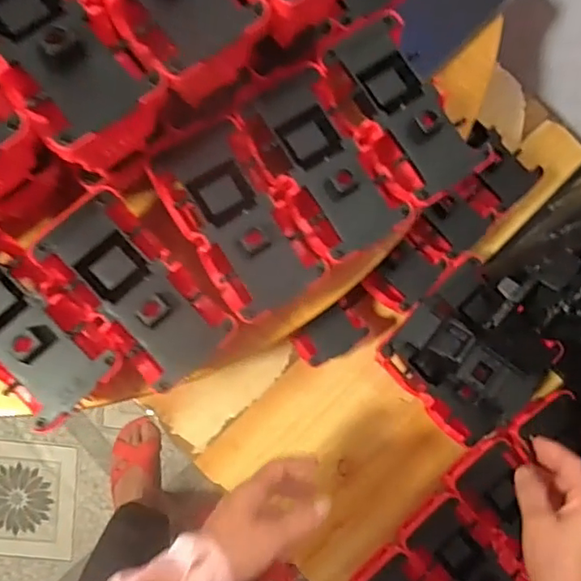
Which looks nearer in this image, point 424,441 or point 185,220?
point 185,220

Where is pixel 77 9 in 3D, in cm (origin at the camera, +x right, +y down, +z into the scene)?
(-13.1, -17.2, 36.1)

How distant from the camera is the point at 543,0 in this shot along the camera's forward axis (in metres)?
0.806

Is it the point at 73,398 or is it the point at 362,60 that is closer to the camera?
the point at 73,398

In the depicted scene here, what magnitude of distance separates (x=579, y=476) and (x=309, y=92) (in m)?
0.363

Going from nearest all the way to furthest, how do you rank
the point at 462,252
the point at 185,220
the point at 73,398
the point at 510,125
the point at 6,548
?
the point at 73,398, the point at 185,220, the point at 462,252, the point at 510,125, the point at 6,548

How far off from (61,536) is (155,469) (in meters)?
0.251

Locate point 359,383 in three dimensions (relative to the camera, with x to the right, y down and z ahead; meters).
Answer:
(0.086, 0.117, 0.708)

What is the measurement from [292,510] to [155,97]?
0.298 metres

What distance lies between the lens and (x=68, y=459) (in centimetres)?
120.7

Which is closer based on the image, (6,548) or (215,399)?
(215,399)

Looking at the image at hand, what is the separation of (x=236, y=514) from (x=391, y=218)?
0.829 ft

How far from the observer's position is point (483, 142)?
26.61 inches

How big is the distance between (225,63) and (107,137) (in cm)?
9.8

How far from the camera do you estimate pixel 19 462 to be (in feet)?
3.926

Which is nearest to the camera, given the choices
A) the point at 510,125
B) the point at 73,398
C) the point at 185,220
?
the point at 73,398

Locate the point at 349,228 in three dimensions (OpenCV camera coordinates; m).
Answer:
(0.046, -0.047, 0.445)

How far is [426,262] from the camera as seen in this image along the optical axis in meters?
0.644

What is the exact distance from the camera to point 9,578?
1149 millimetres

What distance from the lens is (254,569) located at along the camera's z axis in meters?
0.382

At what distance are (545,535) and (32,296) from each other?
0.415m

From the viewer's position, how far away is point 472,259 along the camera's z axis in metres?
0.645

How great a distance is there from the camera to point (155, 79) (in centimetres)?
35.5
